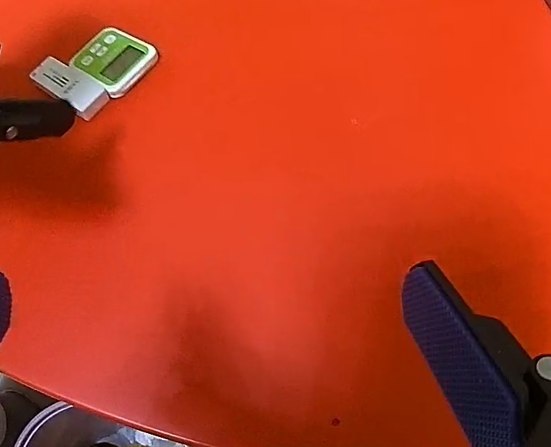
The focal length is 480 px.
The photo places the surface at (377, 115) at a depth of 0.230 m.
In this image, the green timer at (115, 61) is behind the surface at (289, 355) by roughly 0.064 m.
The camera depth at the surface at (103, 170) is 0.228 m.
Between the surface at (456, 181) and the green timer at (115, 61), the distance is 0.197 m.
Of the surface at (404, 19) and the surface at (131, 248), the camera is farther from the surface at (404, 19).
